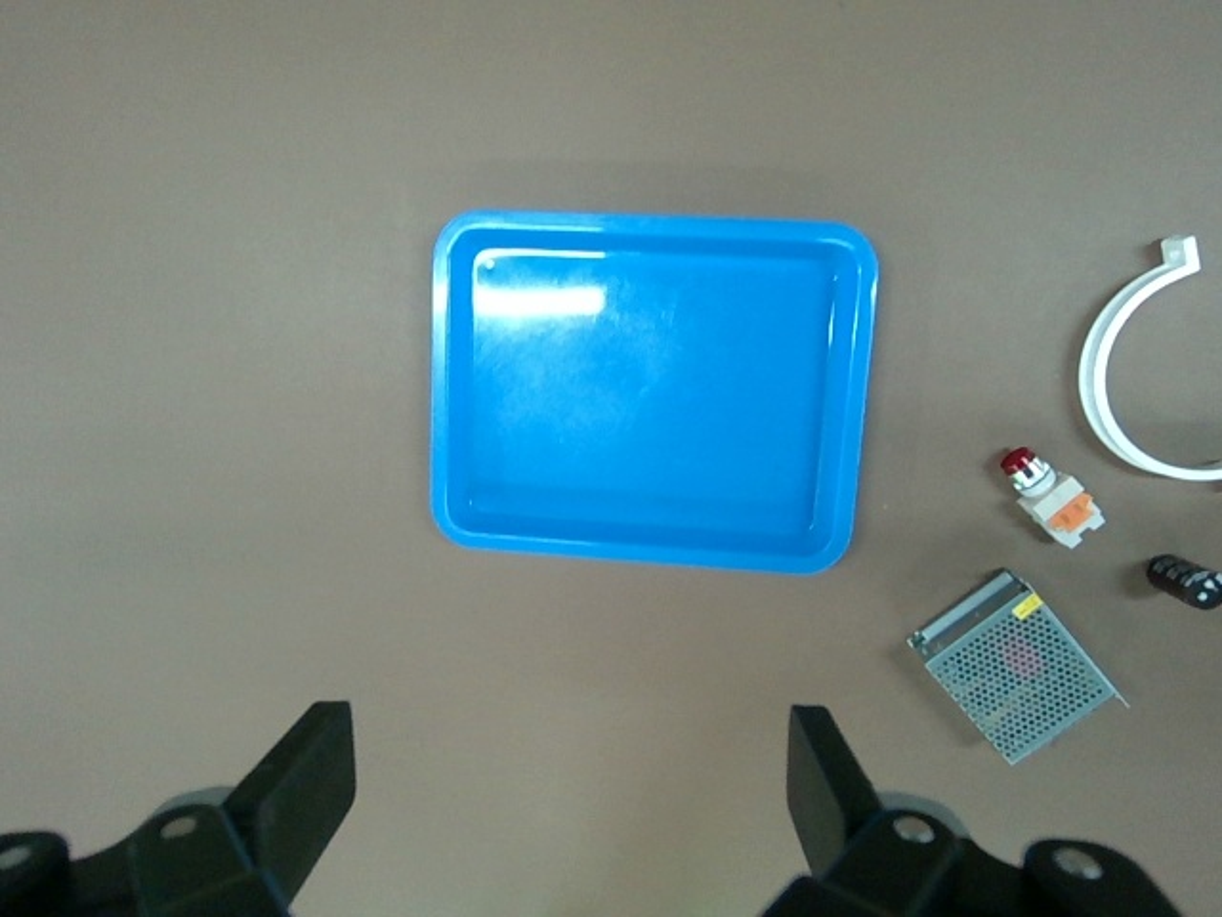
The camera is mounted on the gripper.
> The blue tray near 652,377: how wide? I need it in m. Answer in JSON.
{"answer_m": 0.330}
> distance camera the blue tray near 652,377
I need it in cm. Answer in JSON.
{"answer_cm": 59.1}
